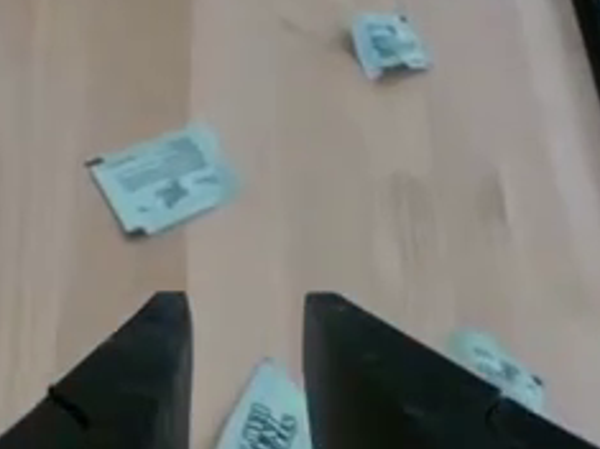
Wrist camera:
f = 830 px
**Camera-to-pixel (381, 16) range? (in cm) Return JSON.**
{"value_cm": 44.8}

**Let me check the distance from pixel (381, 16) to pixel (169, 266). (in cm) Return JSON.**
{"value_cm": 21.2}

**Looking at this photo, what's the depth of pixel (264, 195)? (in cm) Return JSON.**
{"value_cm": 34.7}

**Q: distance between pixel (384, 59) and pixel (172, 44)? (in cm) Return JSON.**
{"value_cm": 12.4}

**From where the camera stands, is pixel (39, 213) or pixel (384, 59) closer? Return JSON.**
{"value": "pixel (39, 213)"}

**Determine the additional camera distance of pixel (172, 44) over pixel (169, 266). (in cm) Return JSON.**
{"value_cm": 4.7}

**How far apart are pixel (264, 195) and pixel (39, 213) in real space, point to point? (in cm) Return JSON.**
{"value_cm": 10.2}

